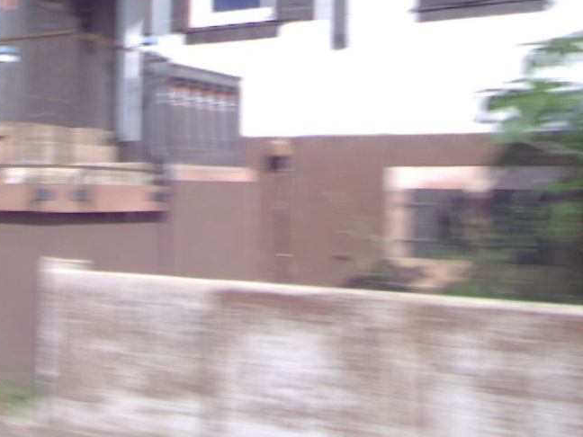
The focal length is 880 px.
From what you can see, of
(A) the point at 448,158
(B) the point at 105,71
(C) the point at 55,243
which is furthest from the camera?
(B) the point at 105,71

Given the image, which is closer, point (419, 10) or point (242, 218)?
point (419, 10)

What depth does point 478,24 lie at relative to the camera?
6969mm

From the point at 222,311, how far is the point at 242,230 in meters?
3.34

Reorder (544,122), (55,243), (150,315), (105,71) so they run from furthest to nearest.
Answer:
(105,71), (55,243), (150,315), (544,122)

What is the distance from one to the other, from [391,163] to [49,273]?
3.28 m

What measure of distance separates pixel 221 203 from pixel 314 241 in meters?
0.85

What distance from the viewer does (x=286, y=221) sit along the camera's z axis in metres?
7.73

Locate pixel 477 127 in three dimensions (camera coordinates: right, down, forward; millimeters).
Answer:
(1174, -562, 5683)

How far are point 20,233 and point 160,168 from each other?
1.26m

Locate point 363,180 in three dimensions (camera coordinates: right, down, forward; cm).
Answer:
(59, -31, 736)

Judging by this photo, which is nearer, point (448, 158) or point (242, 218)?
point (448, 158)

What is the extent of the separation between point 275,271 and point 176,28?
7.86ft

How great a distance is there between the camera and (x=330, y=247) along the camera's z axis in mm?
7511

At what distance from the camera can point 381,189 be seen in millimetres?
7278

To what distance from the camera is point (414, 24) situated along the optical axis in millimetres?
7221

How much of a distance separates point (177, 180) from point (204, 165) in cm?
62

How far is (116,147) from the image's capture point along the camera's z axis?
8367mm

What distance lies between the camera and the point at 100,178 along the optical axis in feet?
22.2

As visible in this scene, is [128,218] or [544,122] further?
[128,218]

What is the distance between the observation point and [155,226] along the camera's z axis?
6.54 metres

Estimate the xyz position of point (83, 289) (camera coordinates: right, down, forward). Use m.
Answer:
(-1.15, 0.38, 4.81)

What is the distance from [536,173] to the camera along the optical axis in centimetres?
674
